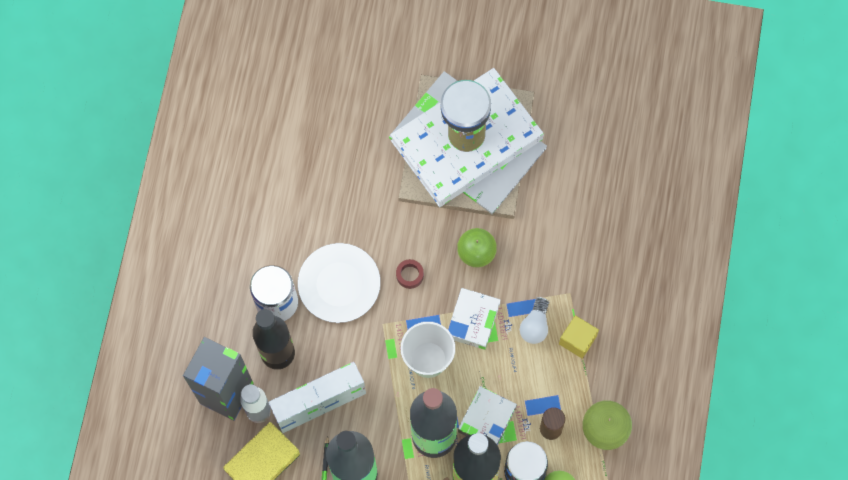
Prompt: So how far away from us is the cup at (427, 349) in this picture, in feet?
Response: 10.2 ft

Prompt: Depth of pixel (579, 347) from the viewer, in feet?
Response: 10.1 ft

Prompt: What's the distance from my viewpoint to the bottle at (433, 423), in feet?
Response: 9.4 ft

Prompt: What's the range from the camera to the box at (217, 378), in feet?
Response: 9.5 ft

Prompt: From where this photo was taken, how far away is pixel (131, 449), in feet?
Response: 10.1 ft

